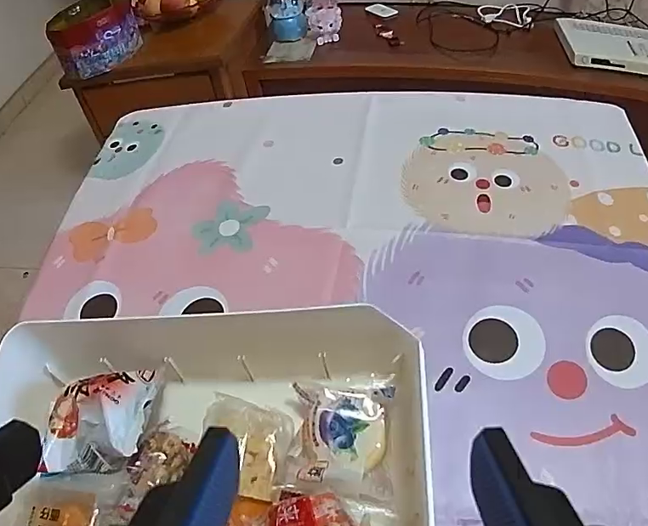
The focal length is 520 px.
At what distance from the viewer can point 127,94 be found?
49.89 inches

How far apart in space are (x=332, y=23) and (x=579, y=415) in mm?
1279

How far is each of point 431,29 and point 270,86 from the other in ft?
1.565

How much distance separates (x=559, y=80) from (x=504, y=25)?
0.307 metres

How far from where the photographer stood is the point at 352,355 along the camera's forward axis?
1.186 feet

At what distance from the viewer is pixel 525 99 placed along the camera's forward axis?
588 millimetres

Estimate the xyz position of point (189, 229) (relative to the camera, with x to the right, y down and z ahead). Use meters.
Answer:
(-0.137, -0.035, 0.516)

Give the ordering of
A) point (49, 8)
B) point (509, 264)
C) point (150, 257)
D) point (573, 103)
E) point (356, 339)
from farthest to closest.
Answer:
point (49, 8), point (573, 103), point (150, 257), point (509, 264), point (356, 339)

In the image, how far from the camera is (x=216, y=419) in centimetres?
35.7

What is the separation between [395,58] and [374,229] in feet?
3.047

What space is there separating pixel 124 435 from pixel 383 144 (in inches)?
15.57

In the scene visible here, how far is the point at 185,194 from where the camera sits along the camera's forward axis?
551 millimetres

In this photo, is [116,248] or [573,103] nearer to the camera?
[116,248]

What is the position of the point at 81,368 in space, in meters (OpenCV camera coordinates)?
(-0.204, 0.084, 0.396)

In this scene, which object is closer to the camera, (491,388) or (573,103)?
(491,388)

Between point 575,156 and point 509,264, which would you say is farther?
point 575,156

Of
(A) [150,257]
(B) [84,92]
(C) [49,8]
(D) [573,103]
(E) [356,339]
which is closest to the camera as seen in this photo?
(E) [356,339]

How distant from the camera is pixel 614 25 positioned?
4.054 feet

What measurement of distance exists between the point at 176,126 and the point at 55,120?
5.975 feet

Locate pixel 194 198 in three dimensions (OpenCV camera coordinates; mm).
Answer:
(-139, -70, 545)

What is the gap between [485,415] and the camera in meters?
0.354

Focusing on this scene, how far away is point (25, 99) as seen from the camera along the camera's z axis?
2.240 metres

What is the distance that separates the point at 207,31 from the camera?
1253 millimetres
